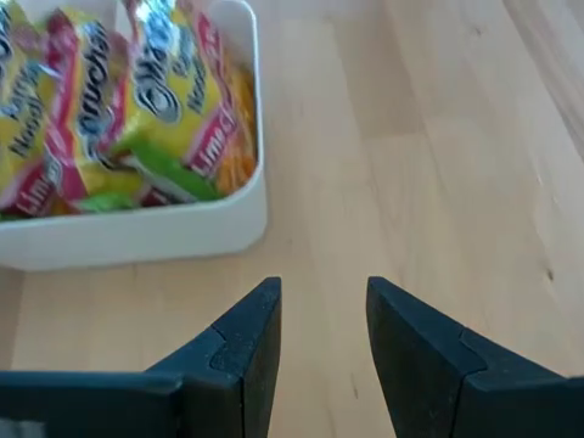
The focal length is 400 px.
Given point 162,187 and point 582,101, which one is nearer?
point 162,187

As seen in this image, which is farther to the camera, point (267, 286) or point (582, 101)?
point (582, 101)

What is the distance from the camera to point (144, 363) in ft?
0.756

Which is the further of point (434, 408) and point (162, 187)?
point (162, 187)

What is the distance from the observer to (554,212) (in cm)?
25.4

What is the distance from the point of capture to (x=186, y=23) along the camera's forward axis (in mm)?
211

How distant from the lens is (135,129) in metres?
0.162

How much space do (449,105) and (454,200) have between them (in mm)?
78

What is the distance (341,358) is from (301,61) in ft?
0.749

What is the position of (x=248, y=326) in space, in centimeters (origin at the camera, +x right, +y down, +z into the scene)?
(-0.8, 2.0, 7.4)

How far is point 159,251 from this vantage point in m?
0.236

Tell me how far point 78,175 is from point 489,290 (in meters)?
0.230

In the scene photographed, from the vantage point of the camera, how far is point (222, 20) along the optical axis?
0.804 ft

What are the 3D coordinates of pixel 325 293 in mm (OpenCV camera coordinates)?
(20, 46, 241)

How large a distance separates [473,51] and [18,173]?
323mm

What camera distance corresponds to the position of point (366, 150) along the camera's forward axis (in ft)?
0.923

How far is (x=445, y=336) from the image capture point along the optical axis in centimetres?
7.1
